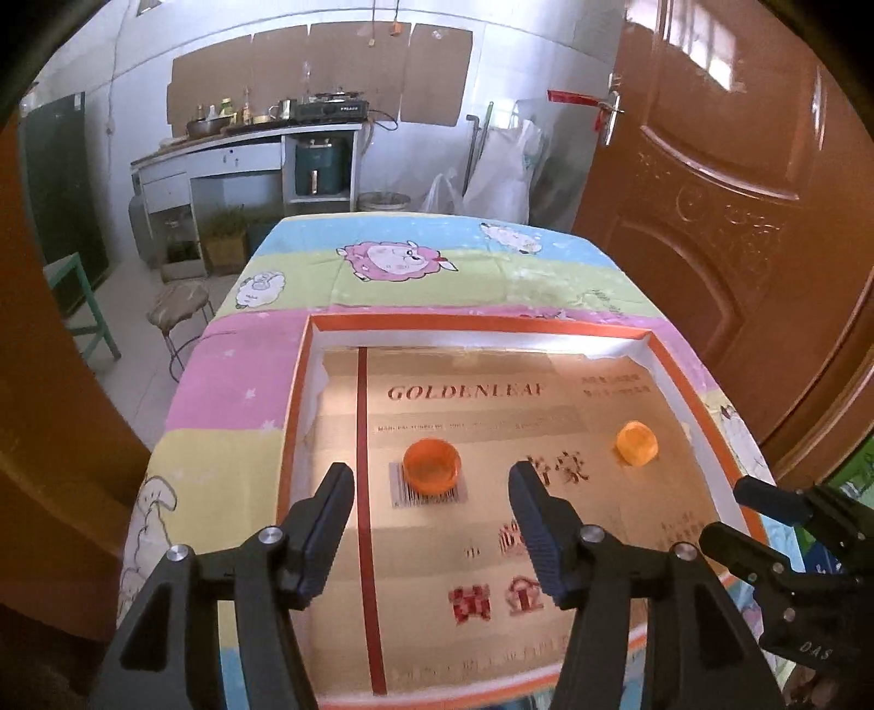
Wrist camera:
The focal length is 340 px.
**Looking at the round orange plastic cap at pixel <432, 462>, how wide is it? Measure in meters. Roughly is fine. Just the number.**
0.03

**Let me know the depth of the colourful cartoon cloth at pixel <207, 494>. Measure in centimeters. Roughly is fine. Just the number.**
15

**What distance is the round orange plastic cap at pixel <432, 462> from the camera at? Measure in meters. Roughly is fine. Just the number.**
0.17

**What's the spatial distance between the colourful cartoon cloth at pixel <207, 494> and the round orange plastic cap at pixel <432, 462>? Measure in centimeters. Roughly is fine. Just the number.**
13

